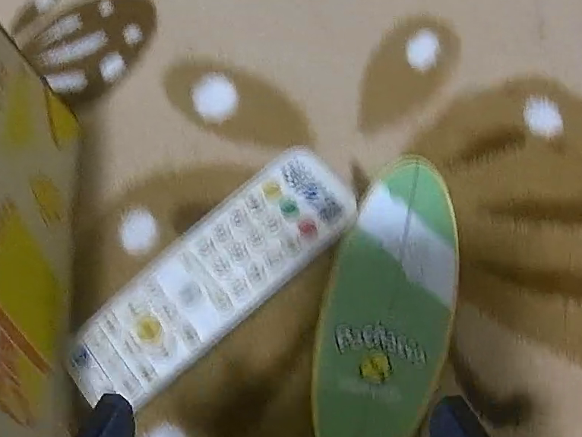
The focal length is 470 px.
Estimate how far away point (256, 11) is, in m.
0.26
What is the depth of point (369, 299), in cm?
19.4
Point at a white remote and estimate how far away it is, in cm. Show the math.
Location: (212, 278)
Edge pixels: (173, 243), (241, 322)
Apparent span = √((241 - 173)² + (322 - 243)²) = 104 px
Real span ≈ 4.5 cm
Depth = focal length × real span / apparent span = 470 × 4.5 / 104 = 20.3 cm
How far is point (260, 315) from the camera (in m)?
0.20
